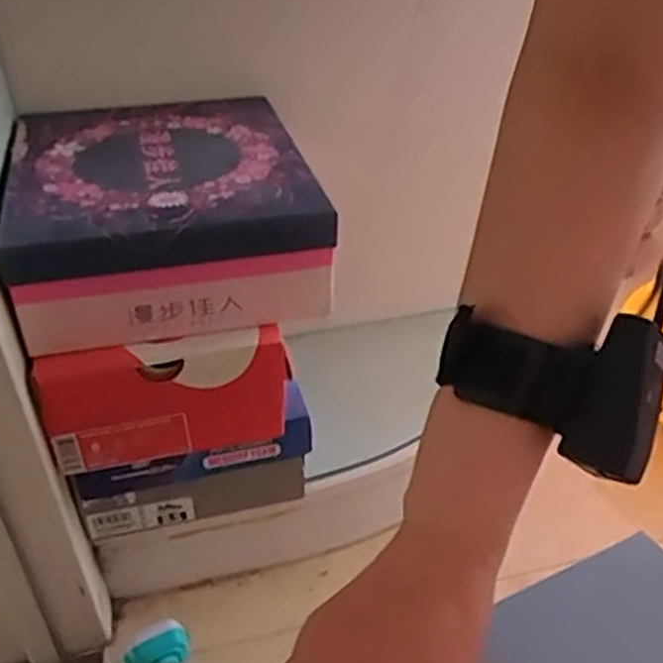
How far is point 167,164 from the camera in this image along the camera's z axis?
27.03 inches

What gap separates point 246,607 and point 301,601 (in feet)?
0.199

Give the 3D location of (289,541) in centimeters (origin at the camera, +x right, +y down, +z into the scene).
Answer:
(-4.7, 23.7, 82.3)

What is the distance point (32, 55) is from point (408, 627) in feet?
2.200

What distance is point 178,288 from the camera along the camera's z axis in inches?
23.54

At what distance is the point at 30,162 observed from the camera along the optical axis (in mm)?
669

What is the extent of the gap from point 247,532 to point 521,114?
23.18 inches

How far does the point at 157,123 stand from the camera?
76.9 centimetres

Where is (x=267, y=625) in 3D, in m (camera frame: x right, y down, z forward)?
(-0.069, 0.314, 0.774)

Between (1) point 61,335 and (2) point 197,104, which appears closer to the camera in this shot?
(1) point 61,335

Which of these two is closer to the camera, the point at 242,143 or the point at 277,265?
the point at 277,265

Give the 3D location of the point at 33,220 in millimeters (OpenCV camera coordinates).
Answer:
(-233, -86, 582)

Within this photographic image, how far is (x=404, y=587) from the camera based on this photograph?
33.0 centimetres

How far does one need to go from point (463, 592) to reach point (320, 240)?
355 mm

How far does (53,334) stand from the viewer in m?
0.593

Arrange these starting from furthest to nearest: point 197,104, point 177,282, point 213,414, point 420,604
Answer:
point 197,104
point 213,414
point 177,282
point 420,604

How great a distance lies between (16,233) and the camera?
0.563 m

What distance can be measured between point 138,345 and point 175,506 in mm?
197

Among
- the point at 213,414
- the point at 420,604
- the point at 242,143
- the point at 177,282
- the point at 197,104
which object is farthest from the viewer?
the point at 197,104

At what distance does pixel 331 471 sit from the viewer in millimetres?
804

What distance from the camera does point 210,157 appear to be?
0.698 meters

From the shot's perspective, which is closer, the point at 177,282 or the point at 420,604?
the point at 420,604

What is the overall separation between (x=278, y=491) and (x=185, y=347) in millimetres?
217
